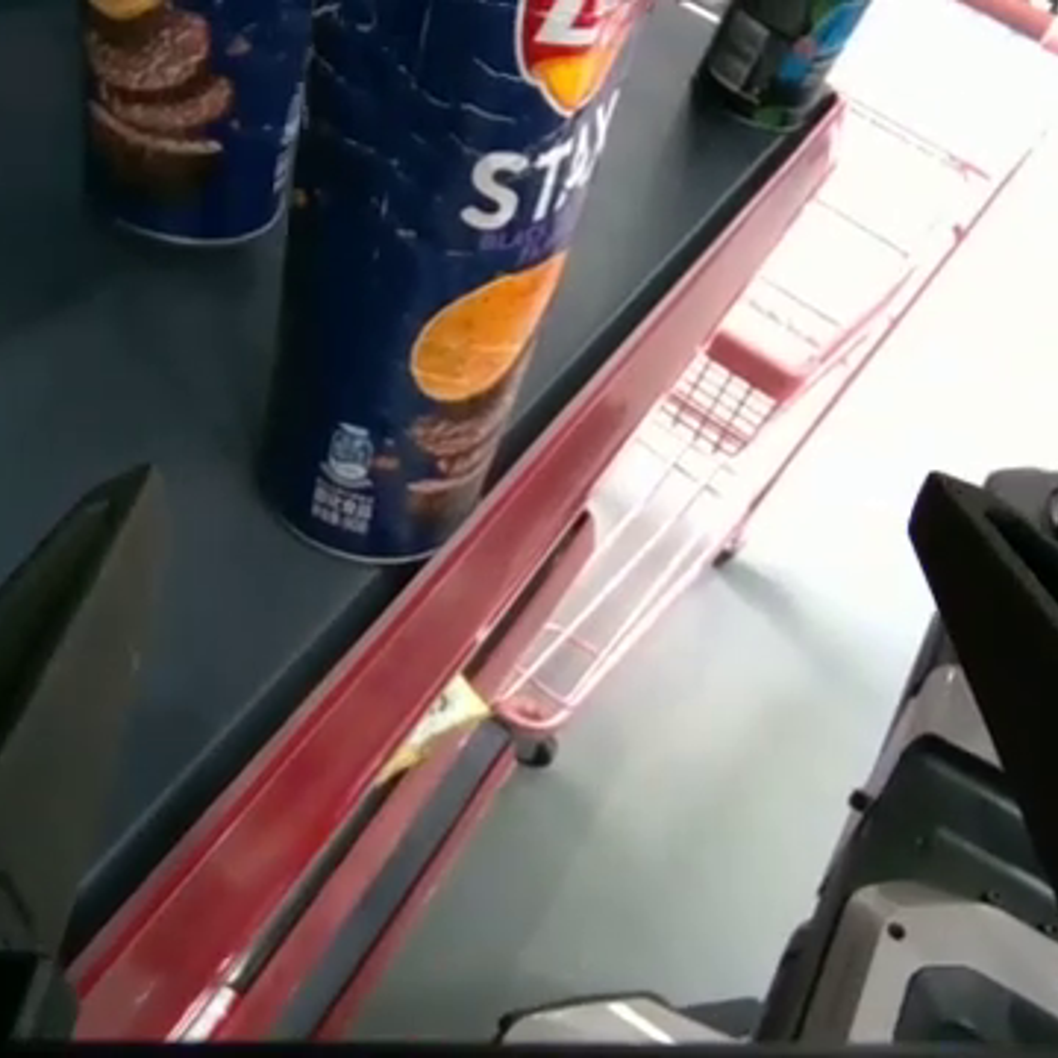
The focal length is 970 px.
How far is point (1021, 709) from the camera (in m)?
0.101
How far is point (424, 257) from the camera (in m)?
0.197
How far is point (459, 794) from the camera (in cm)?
110.2
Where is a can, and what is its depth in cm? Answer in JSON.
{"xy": [459, 86], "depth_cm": 16.9}
